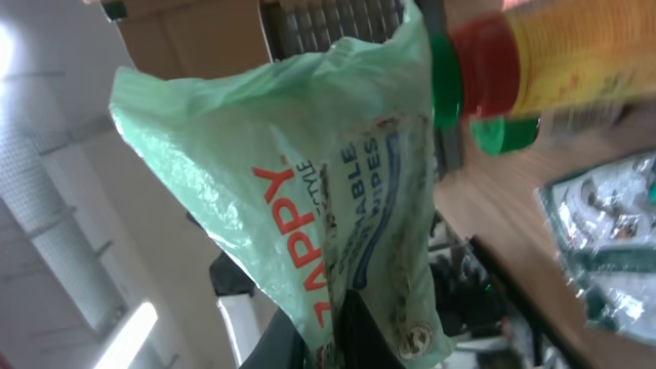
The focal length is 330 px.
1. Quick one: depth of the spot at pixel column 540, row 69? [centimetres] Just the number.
12.5
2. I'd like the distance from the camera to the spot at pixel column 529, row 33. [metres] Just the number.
0.124
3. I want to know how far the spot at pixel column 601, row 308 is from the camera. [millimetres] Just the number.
291
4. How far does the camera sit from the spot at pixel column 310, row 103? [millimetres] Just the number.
78
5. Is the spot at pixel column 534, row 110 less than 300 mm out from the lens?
Yes
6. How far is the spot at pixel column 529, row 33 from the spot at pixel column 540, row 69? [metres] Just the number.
0.014
